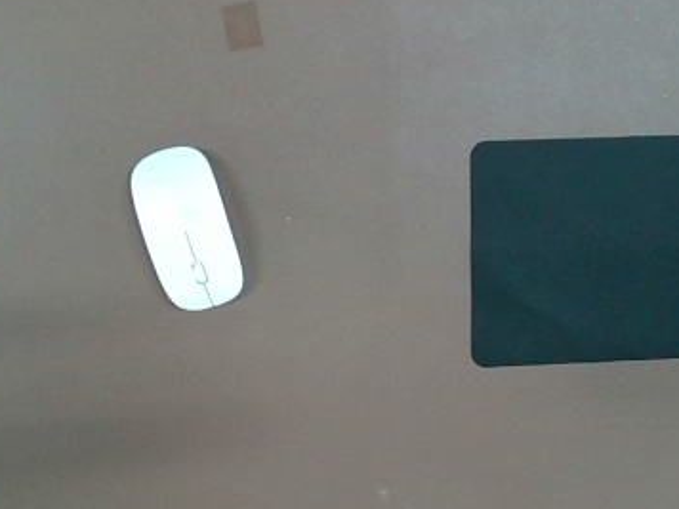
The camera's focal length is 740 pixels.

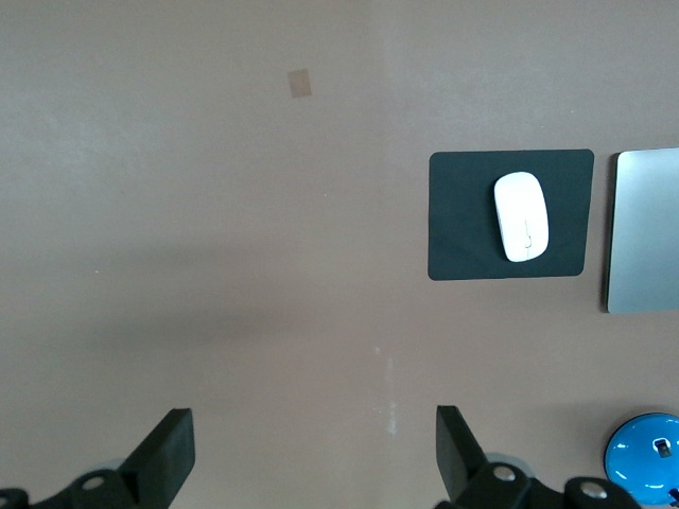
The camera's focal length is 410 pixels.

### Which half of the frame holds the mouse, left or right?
Right.

